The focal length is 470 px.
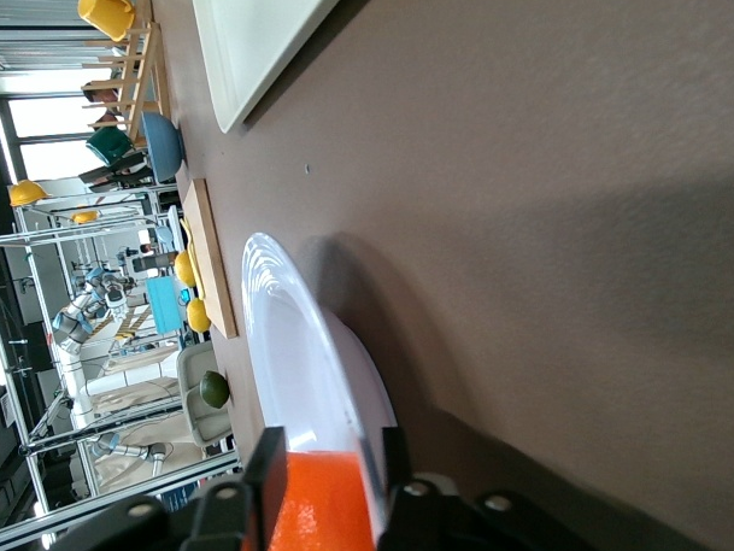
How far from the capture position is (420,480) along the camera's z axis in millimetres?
119

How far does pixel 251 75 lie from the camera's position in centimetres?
30.4

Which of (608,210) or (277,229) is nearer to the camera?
(608,210)

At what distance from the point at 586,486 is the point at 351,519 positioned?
8.8 cm

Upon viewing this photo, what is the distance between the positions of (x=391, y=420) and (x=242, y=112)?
0.224m

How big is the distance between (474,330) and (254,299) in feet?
0.596

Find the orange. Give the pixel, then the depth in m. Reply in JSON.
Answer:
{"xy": [326, 514], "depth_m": 0.170}

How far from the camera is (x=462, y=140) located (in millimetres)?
132

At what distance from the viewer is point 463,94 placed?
12.8 centimetres

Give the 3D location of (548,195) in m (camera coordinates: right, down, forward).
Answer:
(0.042, -0.018, 0.107)

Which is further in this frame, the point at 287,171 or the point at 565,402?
the point at 287,171

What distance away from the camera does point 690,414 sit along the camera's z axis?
0.087 meters

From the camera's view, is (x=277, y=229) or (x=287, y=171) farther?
(x=277, y=229)

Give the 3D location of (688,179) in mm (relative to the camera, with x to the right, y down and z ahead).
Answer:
(55, -16, 79)

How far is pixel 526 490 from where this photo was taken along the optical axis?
5.35 inches

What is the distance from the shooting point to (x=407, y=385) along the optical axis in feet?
0.640

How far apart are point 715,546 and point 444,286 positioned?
0.092 meters

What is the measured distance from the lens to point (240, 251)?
514mm
